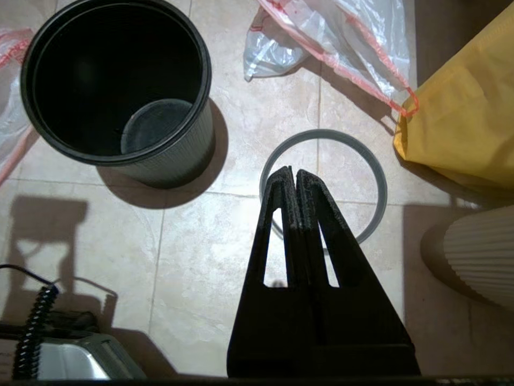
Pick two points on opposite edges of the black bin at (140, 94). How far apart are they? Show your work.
True size: about 24.5 cm
Endpoints: (21, 94), (209, 94)
Size in the image = 209 - 21 = 188 px
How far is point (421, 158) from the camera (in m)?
0.647
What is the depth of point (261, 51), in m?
0.713
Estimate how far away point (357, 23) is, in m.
0.579
